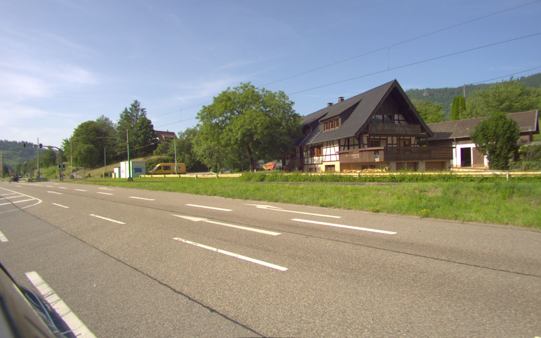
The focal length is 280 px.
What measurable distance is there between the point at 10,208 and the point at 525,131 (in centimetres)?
3774

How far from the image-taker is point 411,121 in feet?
100

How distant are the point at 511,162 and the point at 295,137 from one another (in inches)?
970

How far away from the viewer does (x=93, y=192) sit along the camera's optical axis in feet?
55.2

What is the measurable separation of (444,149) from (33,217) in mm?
30946

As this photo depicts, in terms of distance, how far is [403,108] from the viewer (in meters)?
29.7

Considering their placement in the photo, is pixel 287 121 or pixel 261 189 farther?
pixel 287 121

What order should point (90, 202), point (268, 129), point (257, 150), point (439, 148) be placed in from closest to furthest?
point (90, 202) → point (439, 148) → point (268, 129) → point (257, 150)

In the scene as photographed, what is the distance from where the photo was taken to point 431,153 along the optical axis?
26.6m

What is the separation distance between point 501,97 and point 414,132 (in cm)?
2716

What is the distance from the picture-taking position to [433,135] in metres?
32.1

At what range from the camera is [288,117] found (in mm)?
35967

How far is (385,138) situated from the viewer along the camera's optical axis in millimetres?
30000

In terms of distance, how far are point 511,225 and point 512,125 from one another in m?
23.7

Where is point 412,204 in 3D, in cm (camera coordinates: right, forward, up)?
(442, 850, -109)

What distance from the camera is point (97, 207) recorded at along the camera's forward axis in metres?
9.96

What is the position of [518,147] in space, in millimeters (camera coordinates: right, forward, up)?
(25801, 28762, 2019)

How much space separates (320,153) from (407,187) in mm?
24296

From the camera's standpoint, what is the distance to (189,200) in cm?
1168

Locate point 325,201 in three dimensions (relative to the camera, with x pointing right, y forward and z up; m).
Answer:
(2.16, 10.27, -1.19)

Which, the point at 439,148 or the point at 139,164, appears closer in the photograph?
the point at 439,148

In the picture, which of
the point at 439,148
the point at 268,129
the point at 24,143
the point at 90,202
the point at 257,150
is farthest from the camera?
the point at 24,143

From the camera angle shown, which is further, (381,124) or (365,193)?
(381,124)
